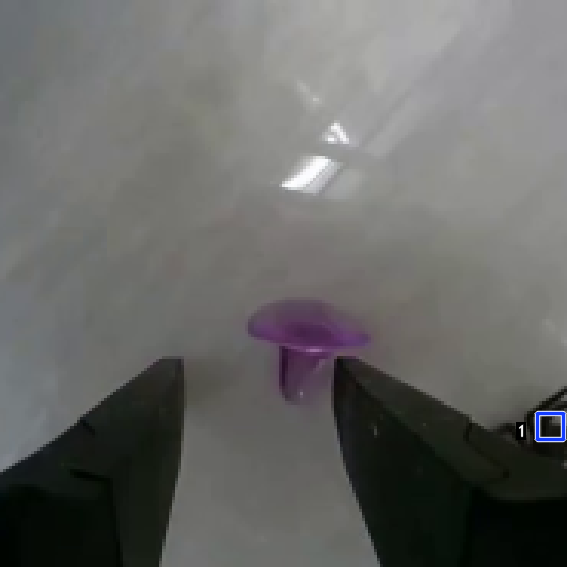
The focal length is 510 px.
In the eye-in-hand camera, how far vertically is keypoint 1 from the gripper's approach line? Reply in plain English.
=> Keypoint 1 is 1.4 cm down.
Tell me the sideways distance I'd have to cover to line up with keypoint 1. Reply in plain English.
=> About 6.8 cm to the right, I think.
